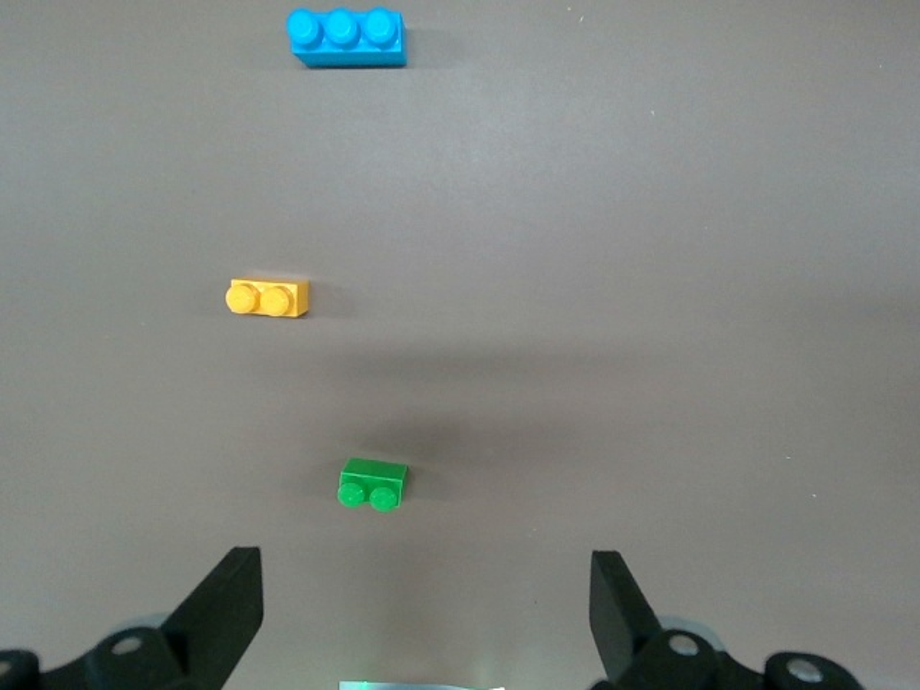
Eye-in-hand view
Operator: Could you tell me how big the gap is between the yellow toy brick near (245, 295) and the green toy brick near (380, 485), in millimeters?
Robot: 155
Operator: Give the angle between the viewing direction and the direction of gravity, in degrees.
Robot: 12
